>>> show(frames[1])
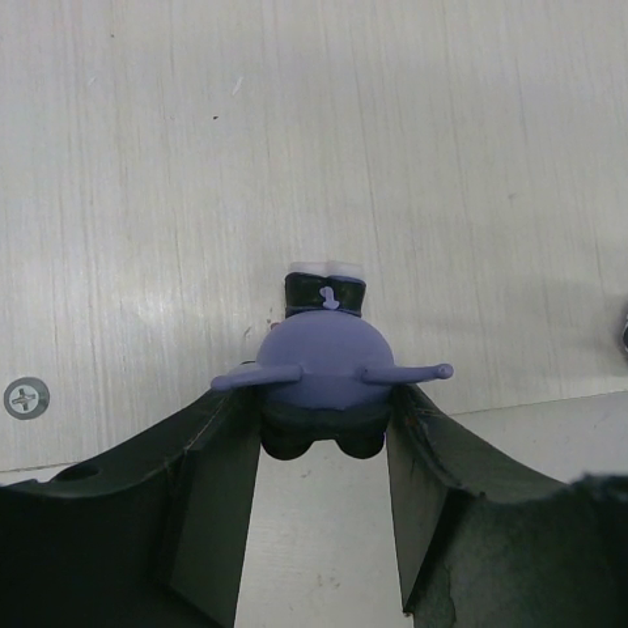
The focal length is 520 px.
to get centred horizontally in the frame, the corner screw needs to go right.
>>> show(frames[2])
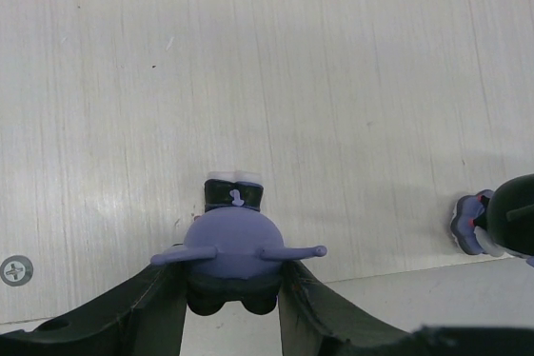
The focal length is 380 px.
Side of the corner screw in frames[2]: left.
